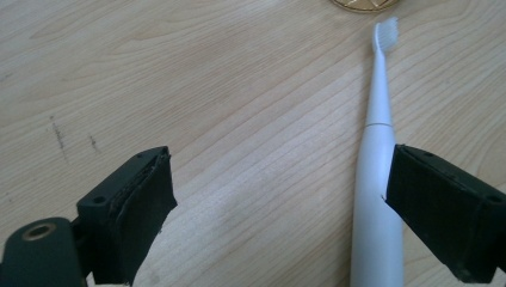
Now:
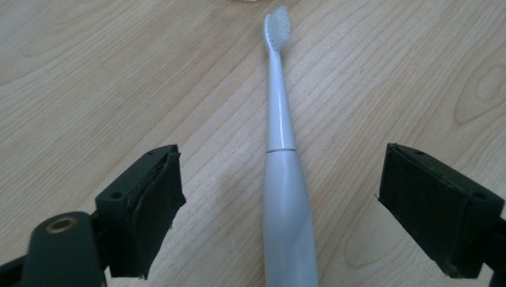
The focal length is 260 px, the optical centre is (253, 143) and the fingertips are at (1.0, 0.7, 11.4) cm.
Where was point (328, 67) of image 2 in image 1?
[419, 74]
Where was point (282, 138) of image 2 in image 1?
[382, 113]
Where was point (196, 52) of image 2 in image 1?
[309, 42]
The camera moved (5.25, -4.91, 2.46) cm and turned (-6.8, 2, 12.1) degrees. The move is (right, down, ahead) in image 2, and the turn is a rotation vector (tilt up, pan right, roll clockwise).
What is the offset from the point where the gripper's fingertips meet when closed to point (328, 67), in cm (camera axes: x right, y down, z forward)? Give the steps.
In image 1: (419, 74)
Lens distortion: small
Corrected for the turn = (419, 74) rotated by (6.8, -2, -12.1) degrees = (392, 8)
Parallax in x = 392 - 328 = 64 px
Pixels from centre = 392 - 253 = 139 px
Depth = (focal length * move right - pixels from centre * move ahead) / parallax = (260 * 5.25 - 139 * 2.46) / 64 = (1365 - 341.94) / 64 = 1023.06 / 64 = 16.0 cm
Right of the camera = (x - centre x) * depth / focal length = (328 - 253) * 16.0 / 260 = 4.6 cm
Down from the camera = (y - centre y) * depth / focal length = (67 - 143) * 16.0 / 260 = -4.7 cm
From the fingertips = (right, down, depth) - fingertips = (4.6, -4.7, 16.0) - (1.0, 0.7, 11.4) = (3.6, -5.4, 4.6) cm
Would closing now pinch that exact spot? no
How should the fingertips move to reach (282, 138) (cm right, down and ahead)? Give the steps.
In image 1: (382, 113)
Lens distortion: small
Corrected for the turn = (382, 113) rotated by (6.8, -2, -12.1) degrees = (362, 56)
Parallax in y = 56 - 138 = -82 px
Pixels from centre = 56 - 143 = -87 px
Depth = (focal length * move down - pixels from centre * move ahead) / parallax = (260 * (-4.91) - (-87) * 2.46) / (-82) = (-1276.6 - (-214.02)) / (-82) = -1062.58 / (-82) = 13.0 cm
Right of the camera = (x - centre x) * depth / focal length = (282 - 253) * 13.0 / 260 = 1.4 cm
Down from the camera = (y - centre y) * depth / focal length = (138 - 143) * 13.0 / 260 = -0.2 cm
From the fingertips = (right, down, depth) - fingertips = (1.4, -0.2, 13.0) - (1.0, 0.7, 11.4) = (0.4, -0.9, 1.6) cm
Would closing now pinch that exact spot? no
